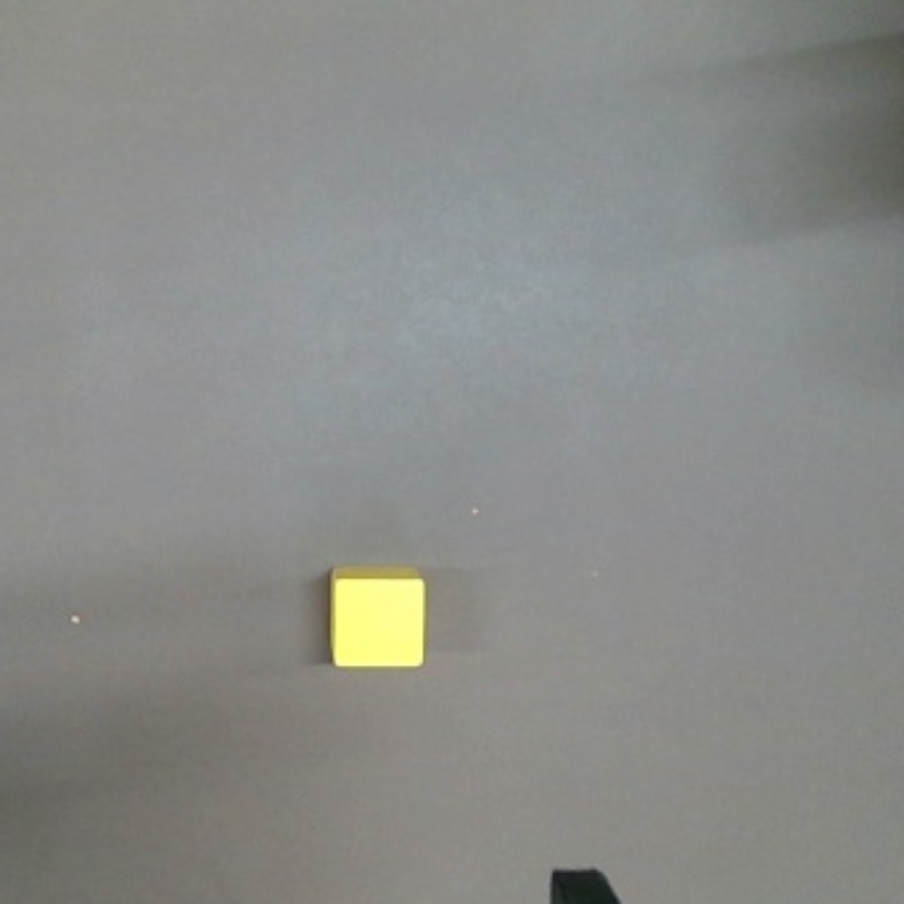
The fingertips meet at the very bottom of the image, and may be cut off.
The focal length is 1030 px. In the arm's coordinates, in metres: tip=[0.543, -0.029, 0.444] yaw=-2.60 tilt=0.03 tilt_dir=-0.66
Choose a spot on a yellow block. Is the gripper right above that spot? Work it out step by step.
Yellow block: at (374, 596)
Spot straight below the gripper: (301, 553)
Gap right in the picture ≈ 0.041 m
Gap up in the picture ≈ -0.020 m
Picture right, in the arm's axes = (cos(yaw), sin(yaw)) = (cos(-2.60), sin(-2.60)) = (-0.857, -0.516)
Picture up, in the arm's axes = (-sin(yaw), cos(yaw)) = (0.516, -0.857)
Move = gap right × picture right + gap up × picture up = 0.041 × (-0.857, -0.516) + (-0.020) × (0.516, -0.857) = (-0.045, -0.004) m
New position = tip + move = (0.543, -0.029) + (-0.045, -0.004) = (0.498, -0.033) m
Length of the move = √((-0.045)² + (-0.004)²) = 0.045 m
Lined up (within 0.02 m)? 0.045 ≥ 0.02, so no
